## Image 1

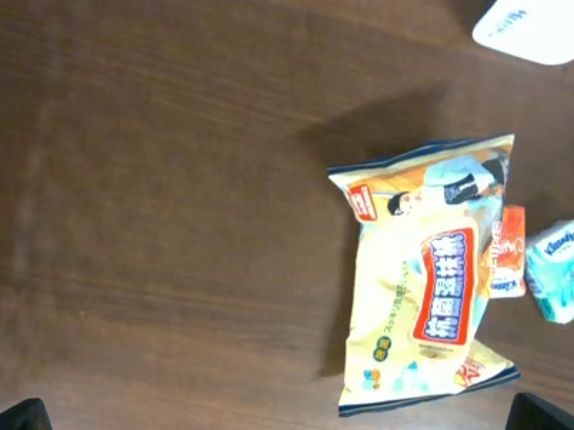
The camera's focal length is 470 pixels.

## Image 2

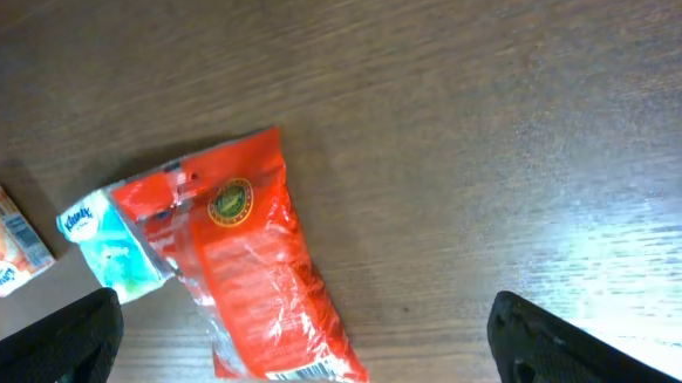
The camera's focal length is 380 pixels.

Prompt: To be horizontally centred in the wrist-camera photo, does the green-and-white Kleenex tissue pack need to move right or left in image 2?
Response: right

